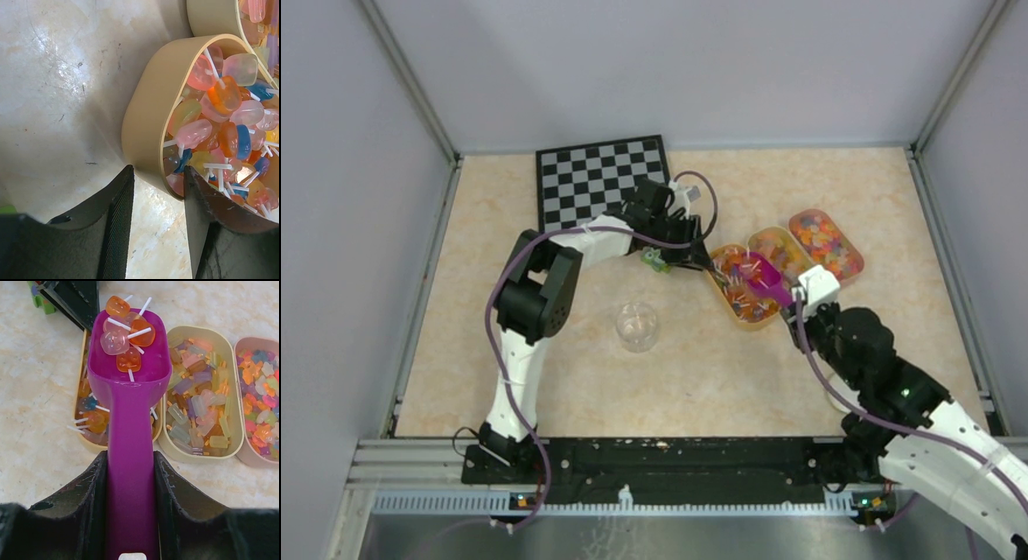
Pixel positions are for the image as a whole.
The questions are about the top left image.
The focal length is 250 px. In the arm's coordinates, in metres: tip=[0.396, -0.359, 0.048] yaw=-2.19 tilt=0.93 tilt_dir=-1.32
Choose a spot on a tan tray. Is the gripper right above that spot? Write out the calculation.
Tan tray: at (147, 116)
Going straight down, the gripper lands at: (159, 172)
Error right in the picture ≈ -0.012 m
Error up in the picture ≈ 0.034 m
Picture right, in the arm's axes = (cos(yaw), sin(yaw)) = (cos(-2.19), sin(-2.19)) = (-0.580, -0.814)
Picture up, in the arm's axes = (-sin(yaw), cos(yaw)) = (0.814, -0.580)
Move = error right × picture right + error up × picture up = -0.012 × (-0.580, -0.814) + 0.034 × (0.814, -0.580) = (0.035, -0.010) m
Target = tip + move = (0.396, -0.359) + (0.035, -0.010) = (0.431, -0.369) m
Length of the move = √(0.035² + (-0.010)²) = 0.036 m
Lined up (within 0.02 m)? 0.036 ≥ 0.02, so no
